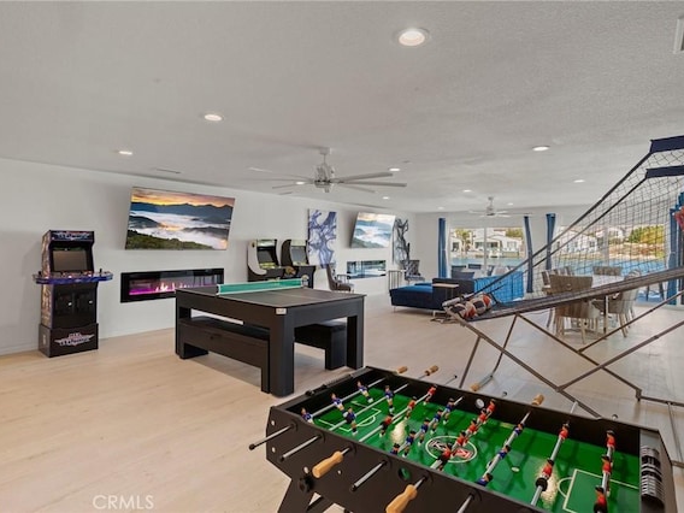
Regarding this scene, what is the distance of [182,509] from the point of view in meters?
2.05

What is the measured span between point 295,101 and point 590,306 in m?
5.11

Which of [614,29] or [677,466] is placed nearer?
[614,29]

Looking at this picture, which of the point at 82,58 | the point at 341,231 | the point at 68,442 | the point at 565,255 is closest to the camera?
the point at 82,58

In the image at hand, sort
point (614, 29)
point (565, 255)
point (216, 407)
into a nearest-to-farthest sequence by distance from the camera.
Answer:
point (614, 29)
point (216, 407)
point (565, 255)

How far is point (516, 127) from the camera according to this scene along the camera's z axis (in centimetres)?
342

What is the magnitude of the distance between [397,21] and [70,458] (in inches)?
128

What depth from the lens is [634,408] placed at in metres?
3.19

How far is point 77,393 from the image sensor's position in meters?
3.67

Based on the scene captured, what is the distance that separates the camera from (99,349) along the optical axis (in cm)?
519

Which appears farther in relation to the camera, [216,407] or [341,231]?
[341,231]

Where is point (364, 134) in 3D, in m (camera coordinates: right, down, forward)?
(0.22, -1.19, 3.71)

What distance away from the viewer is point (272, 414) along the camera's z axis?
1.45m

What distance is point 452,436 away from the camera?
146 centimetres

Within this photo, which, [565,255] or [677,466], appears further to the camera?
[565,255]

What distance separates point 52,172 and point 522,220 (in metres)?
11.2

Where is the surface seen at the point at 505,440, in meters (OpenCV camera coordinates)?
(0.61, 0.69, 1.41)

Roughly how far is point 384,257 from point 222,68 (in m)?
9.52

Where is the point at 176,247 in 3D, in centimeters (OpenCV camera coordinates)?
(-277, -15, 658)

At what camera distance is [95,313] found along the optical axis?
17.2 ft

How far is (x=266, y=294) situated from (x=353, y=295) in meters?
1.10

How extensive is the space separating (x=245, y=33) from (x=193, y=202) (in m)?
5.10

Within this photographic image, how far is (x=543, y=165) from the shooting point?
16.5 feet
